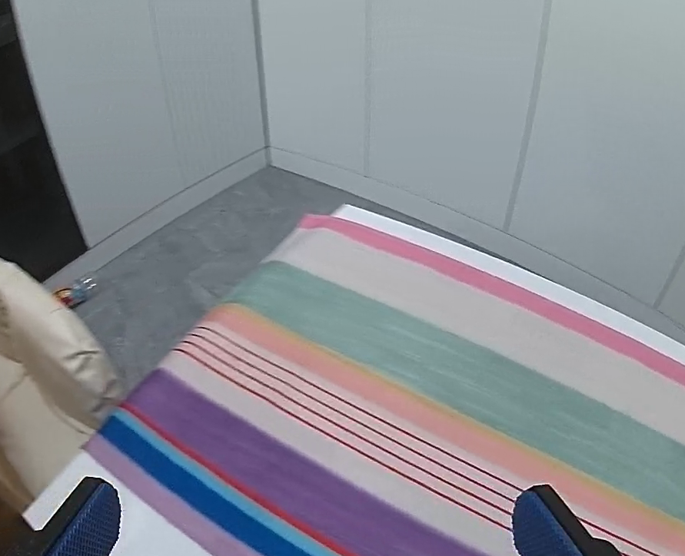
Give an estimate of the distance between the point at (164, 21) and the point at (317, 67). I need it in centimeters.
Measured in 3D, the distance from the point at (164, 21) to the point at (317, 67) is 47.7cm.
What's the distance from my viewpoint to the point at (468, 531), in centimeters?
The distance from the camera to the point at (468, 531) is 31.6cm.
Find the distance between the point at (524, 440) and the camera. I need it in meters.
The range from the camera to the point at (524, 440) is 0.377m.
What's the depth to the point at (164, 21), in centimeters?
The camera sees the point at (164, 21) at a depth of 111.8cm.
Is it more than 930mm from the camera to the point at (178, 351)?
No
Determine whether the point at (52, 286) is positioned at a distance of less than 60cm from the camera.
No
